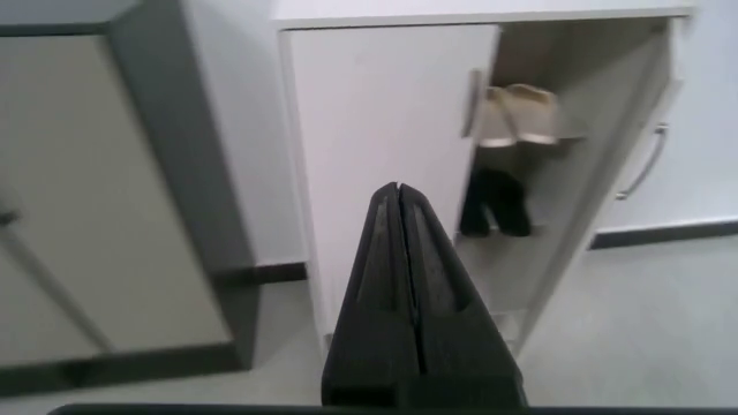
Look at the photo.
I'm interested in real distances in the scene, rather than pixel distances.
- the spot at (715, 371) distance from the spot at (671, 279): 269 millimeters
- camera range to the spot at (663, 213): 1121 millimeters
- camera-to-spot at (715, 371) distance: 877 millimeters
- depth gap the spot at (668, 232) vs the spot at (577, 78): 472 millimeters
